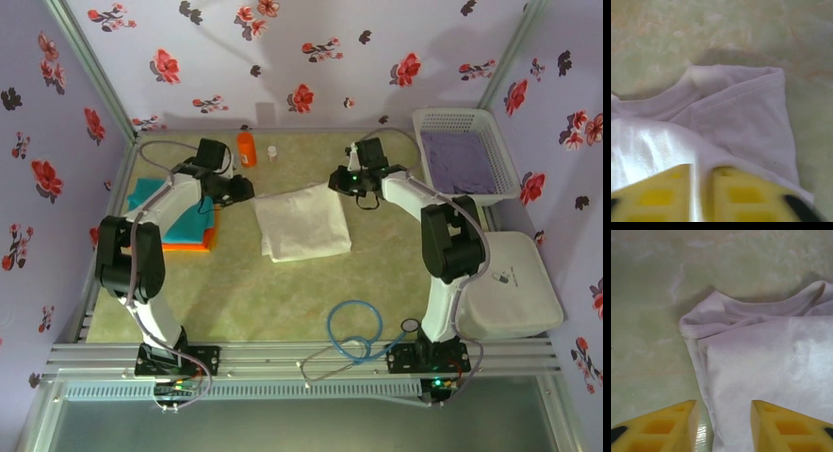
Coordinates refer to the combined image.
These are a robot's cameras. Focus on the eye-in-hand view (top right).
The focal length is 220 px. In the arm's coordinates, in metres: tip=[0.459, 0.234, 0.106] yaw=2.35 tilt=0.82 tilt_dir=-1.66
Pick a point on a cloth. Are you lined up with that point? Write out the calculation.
Cloth: pixel (728, 121)
Going straight down, the gripper lands at: (761, 152)
Gap right in the picture ~ -0.023 m
Gap up in the picture ~ 0.022 m
Picture right, in the arm's axes = (cos(yaw), sin(yaw)) = (cos(2.35), sin(2.35)) = (-0.703, 0.711)
Picture up, in the arm's axes = (-sin(yaw), cos(yaw)) = (-0.711, -0.703)
Move = gap right * picture right + gap up * picture up = -0.023 * (-0.703, 0.711) + 0.022 * (-0.711, -0.703) = (0.001, -0.032) m
New position = tip + move = (0.459, 0.234) + (0.001, -0.032) = (0.460, 0.202) m
Distance to move = sqrt(0.001**2 + (-0.032)**2) = 0.032 m
Lined up (within 0.02 m)? 0.032 >= 0.02, so no
